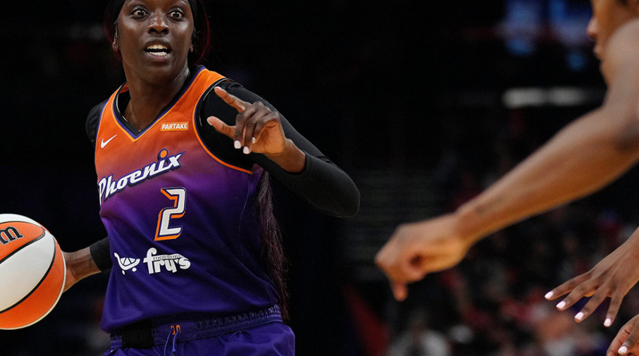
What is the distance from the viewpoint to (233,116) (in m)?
6.29

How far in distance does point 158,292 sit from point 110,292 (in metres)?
0.39

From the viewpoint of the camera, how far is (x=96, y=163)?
6950mm

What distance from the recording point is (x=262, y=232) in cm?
651

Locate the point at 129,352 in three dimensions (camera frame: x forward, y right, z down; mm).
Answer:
(6288, -651, 600)

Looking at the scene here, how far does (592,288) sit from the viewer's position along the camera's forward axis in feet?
19.1

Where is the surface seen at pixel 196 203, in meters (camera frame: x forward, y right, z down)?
(6.31, -0.43, 0.09)

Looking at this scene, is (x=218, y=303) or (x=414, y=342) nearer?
(x=218, y=303)

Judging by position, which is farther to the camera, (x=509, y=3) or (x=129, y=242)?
(x=509, y=3)

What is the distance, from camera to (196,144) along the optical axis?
6.43m

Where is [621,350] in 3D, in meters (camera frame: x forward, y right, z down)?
(5.88, 0.98, 0.56)

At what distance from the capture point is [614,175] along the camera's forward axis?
3.71 meters

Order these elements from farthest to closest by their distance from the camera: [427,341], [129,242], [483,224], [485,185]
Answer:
[485,185] > [427,341] > [129,242] > [483,224]

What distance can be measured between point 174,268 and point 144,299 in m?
0.15

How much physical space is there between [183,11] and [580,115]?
26.6m

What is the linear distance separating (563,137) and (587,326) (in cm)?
1655

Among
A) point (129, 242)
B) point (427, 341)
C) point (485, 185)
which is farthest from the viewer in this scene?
point (485, 185)

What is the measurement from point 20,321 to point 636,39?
3875 millimetres

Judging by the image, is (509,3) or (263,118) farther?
(509,3)

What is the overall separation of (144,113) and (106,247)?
741 millimetres

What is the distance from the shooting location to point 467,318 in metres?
22.4

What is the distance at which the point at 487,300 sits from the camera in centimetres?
2318

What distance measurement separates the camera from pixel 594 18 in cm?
465
